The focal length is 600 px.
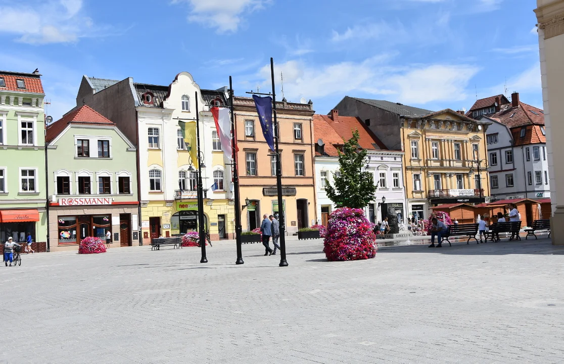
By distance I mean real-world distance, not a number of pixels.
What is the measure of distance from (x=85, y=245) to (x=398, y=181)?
36272 mm

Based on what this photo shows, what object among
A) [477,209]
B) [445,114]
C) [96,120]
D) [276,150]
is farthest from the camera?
[445,114]

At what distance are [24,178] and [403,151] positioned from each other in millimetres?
38045

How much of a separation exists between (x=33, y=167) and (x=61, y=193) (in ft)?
9.31

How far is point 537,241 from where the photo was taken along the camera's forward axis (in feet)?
85.3

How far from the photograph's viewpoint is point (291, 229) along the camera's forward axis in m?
57.6

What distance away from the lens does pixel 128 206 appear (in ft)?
163

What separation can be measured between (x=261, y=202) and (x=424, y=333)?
4877 cm

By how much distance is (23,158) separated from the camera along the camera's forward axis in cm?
4538

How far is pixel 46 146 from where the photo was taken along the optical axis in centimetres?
4634

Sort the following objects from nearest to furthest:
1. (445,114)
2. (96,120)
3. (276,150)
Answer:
(276,150)
(96,120)
(445,114)

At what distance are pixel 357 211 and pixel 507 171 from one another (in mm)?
61286

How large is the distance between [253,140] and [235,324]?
4763cm

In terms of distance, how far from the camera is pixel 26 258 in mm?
38312

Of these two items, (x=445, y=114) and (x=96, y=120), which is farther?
(x=445, y=114)

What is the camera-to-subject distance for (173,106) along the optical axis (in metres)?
53.0

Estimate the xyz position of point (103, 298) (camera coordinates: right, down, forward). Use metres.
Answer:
(-4.05, 2.65, 13.71)

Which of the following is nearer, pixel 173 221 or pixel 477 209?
pixel 477 209

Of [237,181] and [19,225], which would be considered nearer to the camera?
[237,181]

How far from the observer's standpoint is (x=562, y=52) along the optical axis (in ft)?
74.7

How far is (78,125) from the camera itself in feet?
157

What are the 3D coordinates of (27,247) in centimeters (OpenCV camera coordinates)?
(-1860, 478, 4403)

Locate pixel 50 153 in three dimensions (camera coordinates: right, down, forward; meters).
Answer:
(-17.83, -2.20, 46.53)
